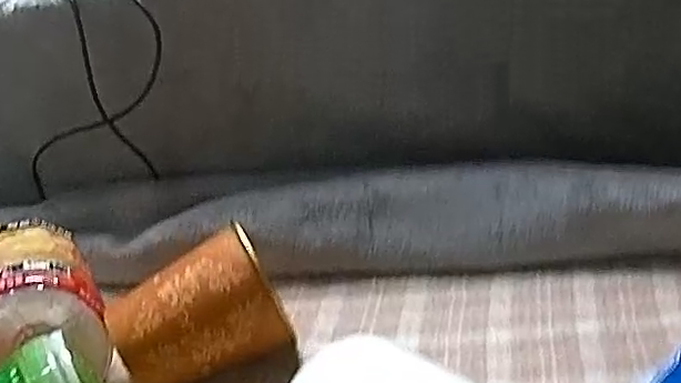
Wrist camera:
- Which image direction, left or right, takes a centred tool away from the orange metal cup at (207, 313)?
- right
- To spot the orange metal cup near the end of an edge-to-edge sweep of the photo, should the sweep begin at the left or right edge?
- right
